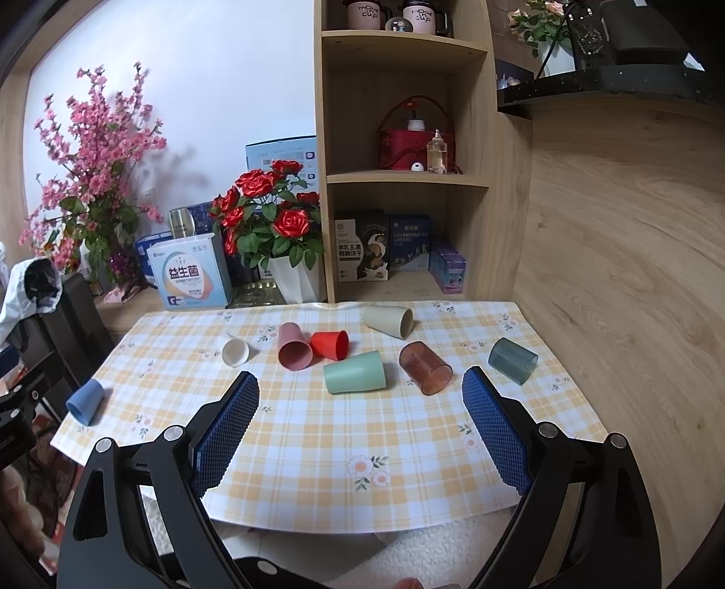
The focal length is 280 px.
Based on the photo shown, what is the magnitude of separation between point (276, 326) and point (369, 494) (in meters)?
0.481

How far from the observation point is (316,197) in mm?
708

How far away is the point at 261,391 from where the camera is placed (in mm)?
502

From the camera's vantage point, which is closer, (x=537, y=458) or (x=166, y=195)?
(x=537, y=458)

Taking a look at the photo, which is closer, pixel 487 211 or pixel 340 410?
pixel 340 410

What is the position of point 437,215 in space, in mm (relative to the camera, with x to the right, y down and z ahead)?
(296, -320, 982)

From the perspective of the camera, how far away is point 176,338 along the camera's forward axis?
0.645m

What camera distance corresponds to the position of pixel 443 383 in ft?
1.585

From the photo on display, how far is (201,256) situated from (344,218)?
46.9cm

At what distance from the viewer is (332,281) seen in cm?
72.5

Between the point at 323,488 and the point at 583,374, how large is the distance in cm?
55.1

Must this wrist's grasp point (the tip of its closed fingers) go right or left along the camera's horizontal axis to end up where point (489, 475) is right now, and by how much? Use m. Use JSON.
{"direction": "right", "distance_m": 0.196}

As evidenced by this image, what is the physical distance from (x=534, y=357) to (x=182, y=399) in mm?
703

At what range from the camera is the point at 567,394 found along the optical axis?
0.437m

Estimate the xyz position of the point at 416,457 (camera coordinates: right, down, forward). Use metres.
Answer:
(0.089, 0.238, 0.373)

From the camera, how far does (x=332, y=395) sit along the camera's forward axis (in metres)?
0.495

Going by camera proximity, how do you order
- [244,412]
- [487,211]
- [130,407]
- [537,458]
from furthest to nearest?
[487,211], [130,407], [244,412], [537,458]

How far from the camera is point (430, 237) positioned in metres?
0.967

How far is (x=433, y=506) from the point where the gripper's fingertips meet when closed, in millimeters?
315

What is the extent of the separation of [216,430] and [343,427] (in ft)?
1.297

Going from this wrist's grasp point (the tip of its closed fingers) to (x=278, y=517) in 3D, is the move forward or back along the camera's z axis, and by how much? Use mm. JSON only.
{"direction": "forward", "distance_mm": 158}

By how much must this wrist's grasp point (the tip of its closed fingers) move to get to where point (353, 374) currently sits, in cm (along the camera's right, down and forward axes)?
(-0.8, 9.1, 34.5)

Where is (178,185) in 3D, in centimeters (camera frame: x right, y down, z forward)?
(-73.0, -47.3, 89.7)

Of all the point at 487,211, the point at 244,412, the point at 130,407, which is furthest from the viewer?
the point at 487,211

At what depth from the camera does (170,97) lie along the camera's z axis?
0.699m

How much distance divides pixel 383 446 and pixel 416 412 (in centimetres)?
8.9

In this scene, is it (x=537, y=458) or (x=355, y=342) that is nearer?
(x=537, y=458)
